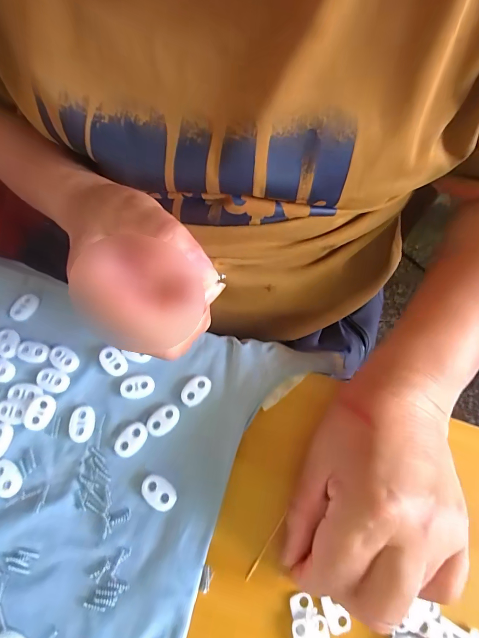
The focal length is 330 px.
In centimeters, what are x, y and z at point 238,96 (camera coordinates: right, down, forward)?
(-0.1, -11.6, 17.4)

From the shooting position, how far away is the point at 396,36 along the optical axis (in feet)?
0.505

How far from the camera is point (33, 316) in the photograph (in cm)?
25.1

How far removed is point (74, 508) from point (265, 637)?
0.416 ft

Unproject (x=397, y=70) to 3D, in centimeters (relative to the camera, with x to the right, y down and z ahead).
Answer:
(7.7, -12.1, 16.2)

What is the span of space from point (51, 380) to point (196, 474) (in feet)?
0.383

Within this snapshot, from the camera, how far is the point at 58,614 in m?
0.178

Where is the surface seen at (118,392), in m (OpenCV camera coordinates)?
(-0.082, 0.050, 0.226)

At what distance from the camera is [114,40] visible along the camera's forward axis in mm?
179

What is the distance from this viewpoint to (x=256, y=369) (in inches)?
9.03

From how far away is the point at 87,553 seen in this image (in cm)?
18.9

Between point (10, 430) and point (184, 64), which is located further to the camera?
point (10, 430)

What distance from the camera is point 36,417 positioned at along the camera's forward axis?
8.44 inches

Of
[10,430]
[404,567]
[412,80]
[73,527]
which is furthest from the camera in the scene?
[10,430]

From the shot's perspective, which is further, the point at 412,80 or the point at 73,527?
the point at 73,527

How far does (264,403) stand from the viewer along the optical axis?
0.221 m

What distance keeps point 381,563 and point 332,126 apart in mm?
212

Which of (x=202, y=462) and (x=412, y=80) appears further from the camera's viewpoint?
(x=202, y=462)

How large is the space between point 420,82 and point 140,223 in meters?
0.154

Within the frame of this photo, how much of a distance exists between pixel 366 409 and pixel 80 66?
24.4cm

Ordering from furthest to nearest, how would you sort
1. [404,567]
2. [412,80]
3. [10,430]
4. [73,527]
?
1. [10,430]
2. [73,527]
3. [412,80]
4. [404,567]

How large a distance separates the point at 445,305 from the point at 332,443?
0.113 meters

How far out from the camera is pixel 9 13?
18.4 centimetres
